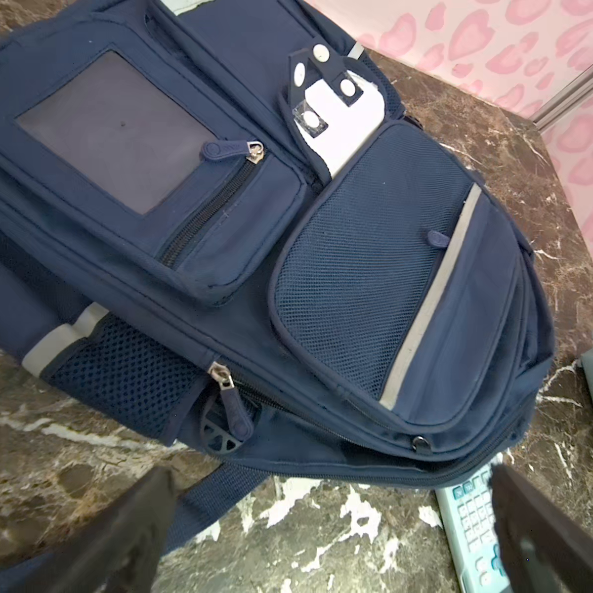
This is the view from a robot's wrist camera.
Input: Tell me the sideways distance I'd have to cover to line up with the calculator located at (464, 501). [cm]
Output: right: 12.1
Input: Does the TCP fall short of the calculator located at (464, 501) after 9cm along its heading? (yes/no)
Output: Yes.
